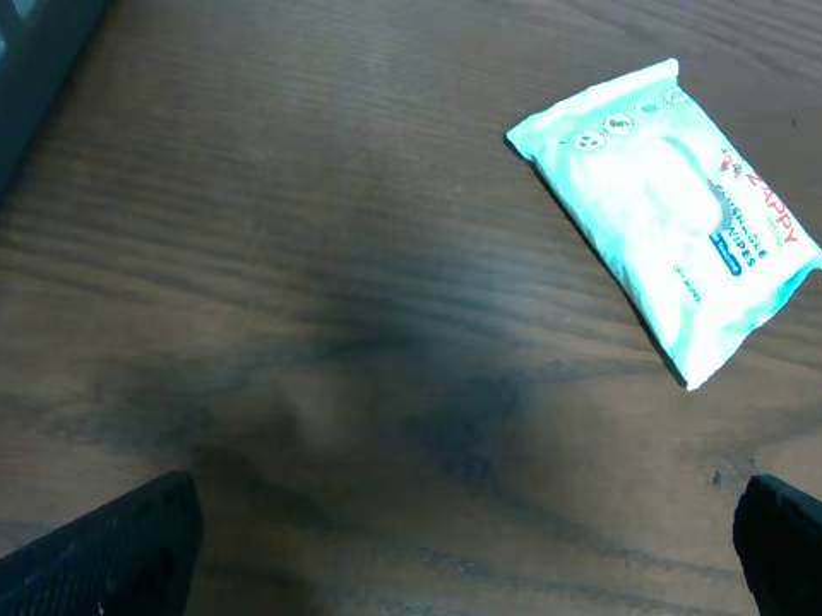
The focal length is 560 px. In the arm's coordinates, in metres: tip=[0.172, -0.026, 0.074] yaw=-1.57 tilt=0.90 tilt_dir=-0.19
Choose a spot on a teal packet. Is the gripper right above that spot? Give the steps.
Teal packet: pixel (702, 242)
Going straight down, the gripper lands at: (395, 530)
Offset right in the picture ≈ 0.103 m
Offset up in the picture ≈ 0.099 m
Picture right, in the arm's axes = (cos(yaw), sin(yaw)) = (cos(-1.57), sin(-1.57)) = (0.001, -1.000)
Picture up, in the arm's axes = (-sin(yaw), cos(yaw)) = (1.000, 0.001)
Move = offset right · picture right + offset up · picture up = 0.103 · (0.001, -1.000) + 0.099 · (1.000, 0.001) = (0.099, -0.103) m
Target = tip + move = (0.172, -0.026) + (0.099, -0.103) = (0.271, -0.129) m
Length of the move = √(0.099² + (-0.103)²) = 0.143 m
Lined up (within 0.02 m)? 0.143 ≥ 0.02, so no
